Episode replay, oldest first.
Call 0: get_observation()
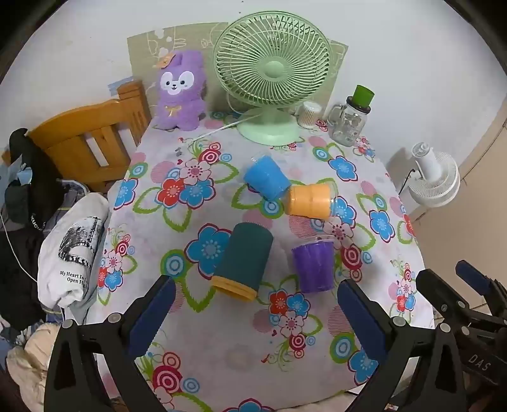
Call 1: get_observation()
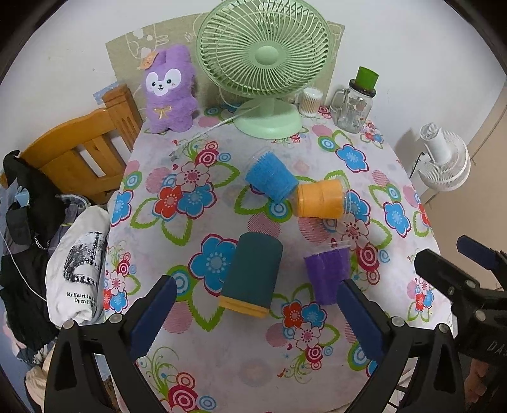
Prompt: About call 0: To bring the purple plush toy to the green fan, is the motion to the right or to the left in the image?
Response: right

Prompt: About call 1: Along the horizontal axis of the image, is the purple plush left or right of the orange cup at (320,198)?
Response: left

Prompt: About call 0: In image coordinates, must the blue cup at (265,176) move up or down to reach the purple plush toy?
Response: up

